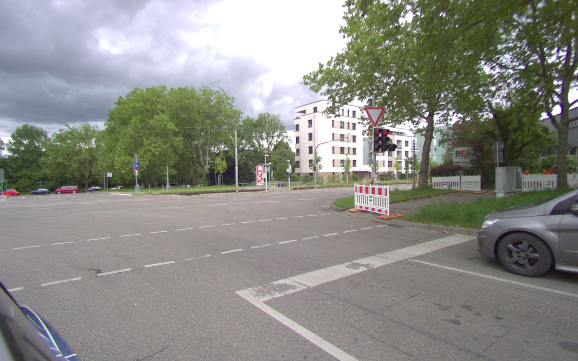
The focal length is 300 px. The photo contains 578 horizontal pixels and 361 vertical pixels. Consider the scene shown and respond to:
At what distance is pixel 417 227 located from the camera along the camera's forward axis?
820 cm

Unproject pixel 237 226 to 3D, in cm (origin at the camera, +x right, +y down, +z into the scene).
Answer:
(-143, 139, 914)

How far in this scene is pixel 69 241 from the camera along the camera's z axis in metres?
7.52

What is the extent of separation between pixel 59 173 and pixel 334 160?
6592cm

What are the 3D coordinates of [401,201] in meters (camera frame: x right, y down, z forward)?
(5.85, 1.06, 15.04)

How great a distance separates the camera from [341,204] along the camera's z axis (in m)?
13.3

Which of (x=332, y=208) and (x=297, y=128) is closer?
(x=332, y=208)

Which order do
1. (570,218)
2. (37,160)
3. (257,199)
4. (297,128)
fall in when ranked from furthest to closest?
(37,160) → (297,128) → (257,199) → (570,218)

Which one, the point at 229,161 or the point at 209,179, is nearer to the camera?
the point at 229,161

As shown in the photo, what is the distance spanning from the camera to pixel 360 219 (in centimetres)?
1005

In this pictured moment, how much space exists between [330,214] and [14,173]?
90.7m

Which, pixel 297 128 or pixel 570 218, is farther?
pixel 297 128

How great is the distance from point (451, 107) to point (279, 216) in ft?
46.6

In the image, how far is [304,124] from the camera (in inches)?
2654

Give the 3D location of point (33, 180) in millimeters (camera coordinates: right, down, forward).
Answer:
(-61525, 227, 73681)

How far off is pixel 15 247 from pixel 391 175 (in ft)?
254

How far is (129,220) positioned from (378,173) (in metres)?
68.8

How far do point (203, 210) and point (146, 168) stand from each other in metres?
39.8

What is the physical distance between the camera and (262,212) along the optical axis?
41.4 feet

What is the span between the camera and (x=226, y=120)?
57.2 meters

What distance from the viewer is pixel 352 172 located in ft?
220

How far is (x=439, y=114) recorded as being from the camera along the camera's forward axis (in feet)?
74.1

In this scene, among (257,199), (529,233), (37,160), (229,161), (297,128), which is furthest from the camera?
(37,160)
